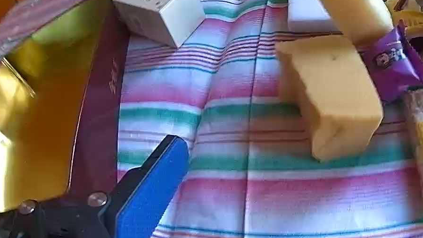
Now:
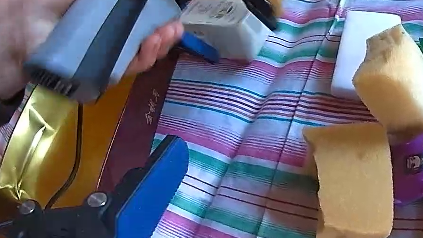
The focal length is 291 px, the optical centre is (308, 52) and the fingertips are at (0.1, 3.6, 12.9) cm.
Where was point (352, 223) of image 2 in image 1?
[345, 109]
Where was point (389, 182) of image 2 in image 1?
[367, 75]
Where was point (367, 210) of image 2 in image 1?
[355, 98]
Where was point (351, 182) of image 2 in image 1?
[332, 78]
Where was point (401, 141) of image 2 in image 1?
[367, 48]
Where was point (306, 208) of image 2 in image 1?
[291, 132]
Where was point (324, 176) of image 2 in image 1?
[306, 77]
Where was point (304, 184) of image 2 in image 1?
[283, 110]
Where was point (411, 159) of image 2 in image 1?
[379, 57]
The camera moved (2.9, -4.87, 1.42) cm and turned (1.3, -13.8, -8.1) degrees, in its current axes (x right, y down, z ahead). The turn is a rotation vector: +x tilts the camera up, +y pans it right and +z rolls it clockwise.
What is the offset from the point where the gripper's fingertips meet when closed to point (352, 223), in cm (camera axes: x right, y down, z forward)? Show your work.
In image 1: (345, 109)
Lens distortion: too large to triangulate
Depth ≈ 13.1 cm
Right of the camera ≈ 2.3 cm
Down from the camera ≈ 8.8 cm
Offset = (right, down, depth) − fingertips = (2.3, 8.8, 13.1) − (0.1, 3.6, 12.9) = (2.2, 5.2, 0.2) cm
Would closing now pinch that exact spot? no
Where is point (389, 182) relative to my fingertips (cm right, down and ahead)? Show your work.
In image 1: (367, 75)
Lens distortion: too large to triangulate
Depth ≈ 15.2 cm
Right of the camera ≈ 4.7 cm
Down from the camera ≈ 7.5 cm
Offset = (right, down, depth) − fingertips = (4.7, 7.5, 15.2) − (0.1, 3.6, 12.9) = (4.6, 3.9, 2.3) cm
Would closing now pinch that exact spot? no
